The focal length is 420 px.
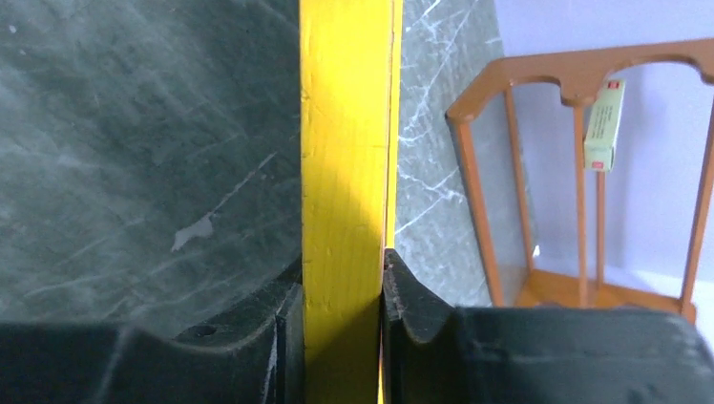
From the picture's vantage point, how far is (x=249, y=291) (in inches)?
13.42

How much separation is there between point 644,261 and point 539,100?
40.9 cm

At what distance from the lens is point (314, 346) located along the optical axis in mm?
106

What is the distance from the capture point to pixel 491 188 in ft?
2.253

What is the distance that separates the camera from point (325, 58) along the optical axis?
94 millimetres

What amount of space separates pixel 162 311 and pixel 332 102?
0.251 m

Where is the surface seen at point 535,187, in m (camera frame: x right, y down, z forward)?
(0.358, -0.029, 0.821)

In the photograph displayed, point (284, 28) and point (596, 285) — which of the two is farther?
point (596, 285)

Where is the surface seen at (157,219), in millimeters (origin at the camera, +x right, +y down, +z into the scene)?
(-133, 11, 279)

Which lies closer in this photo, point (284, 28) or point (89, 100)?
point (89, 100)

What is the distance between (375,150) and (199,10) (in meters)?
0.253

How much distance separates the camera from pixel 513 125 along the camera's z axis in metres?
0.696

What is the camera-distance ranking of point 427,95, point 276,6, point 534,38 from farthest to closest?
point 534,38 → point 427,95 → point 276,6

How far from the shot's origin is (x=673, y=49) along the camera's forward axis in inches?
19.35

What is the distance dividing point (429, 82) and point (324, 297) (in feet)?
1.516

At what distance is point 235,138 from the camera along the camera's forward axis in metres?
0.318

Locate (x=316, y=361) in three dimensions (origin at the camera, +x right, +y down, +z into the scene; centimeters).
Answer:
(-1.0, 4.1, 10.7)

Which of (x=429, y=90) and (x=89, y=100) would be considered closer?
(x=89, y=100)

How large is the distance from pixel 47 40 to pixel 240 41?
0.123 m

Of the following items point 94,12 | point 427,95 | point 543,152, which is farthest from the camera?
point 543,152

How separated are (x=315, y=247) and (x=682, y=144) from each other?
2.462 feet

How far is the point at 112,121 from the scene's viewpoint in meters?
0.254

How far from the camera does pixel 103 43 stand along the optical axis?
24.7 cm
